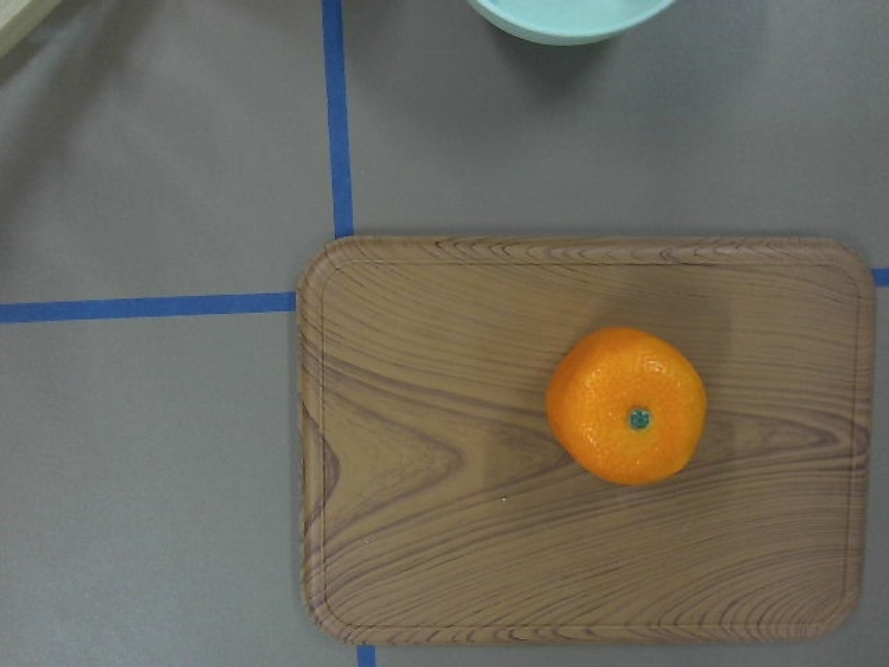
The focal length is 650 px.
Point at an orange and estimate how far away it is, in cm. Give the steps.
Location: (625, 395)
Edge pixels: (553, 377), (700, 435)
Span in pixels = √((700 - 553)² + (435 - 377)²) = 158 px
True span ≈ 7.1 cm
Depth = focal length × true span / span in pixels = 650 × 7.1 / 158 = 29.2 cm
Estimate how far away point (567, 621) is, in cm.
33.7
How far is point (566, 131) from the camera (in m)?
0.339
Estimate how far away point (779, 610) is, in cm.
33.9
